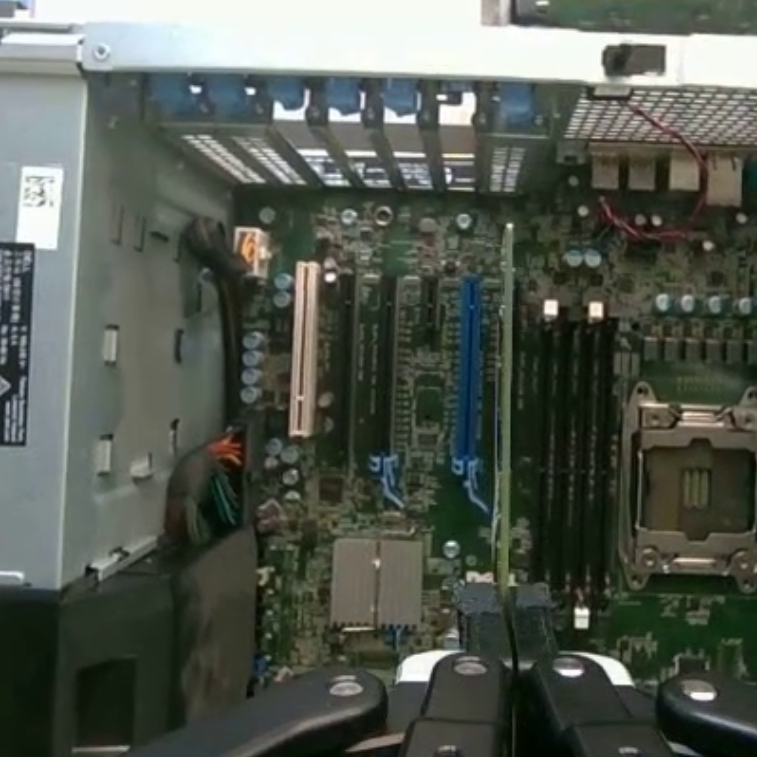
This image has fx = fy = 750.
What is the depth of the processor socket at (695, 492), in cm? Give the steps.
True size ≈ 8.3 cm
Edges: (693, 574), (699, 407)
Size in pixels = √((699 - 693)² + (574 - 407)²) = 167 px
Depth = focal length × true size / size in pixels = 750 × 8.3 / 167 = 37.3 cm
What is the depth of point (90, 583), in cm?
24.5
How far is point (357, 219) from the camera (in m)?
0.382
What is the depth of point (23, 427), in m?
0.233
